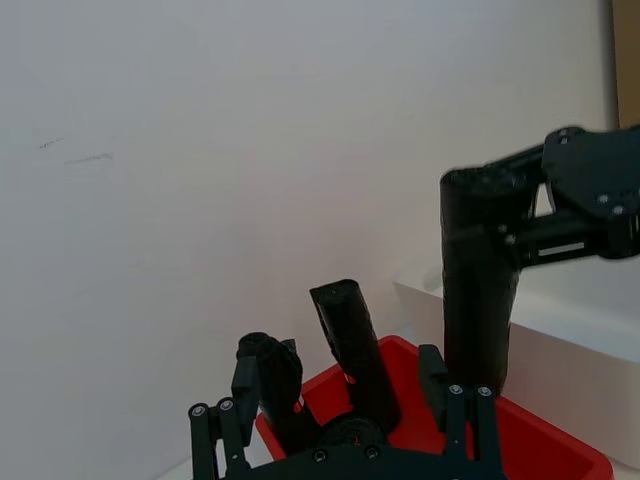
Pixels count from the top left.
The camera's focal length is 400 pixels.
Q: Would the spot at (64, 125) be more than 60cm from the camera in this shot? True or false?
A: false
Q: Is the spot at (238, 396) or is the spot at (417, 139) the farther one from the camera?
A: spot at (417, 139)
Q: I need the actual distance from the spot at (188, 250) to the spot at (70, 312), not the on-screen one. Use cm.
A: 12.6
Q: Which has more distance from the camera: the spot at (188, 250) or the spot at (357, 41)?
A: spot at (357, 41)
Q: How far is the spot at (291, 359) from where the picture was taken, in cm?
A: 35.3
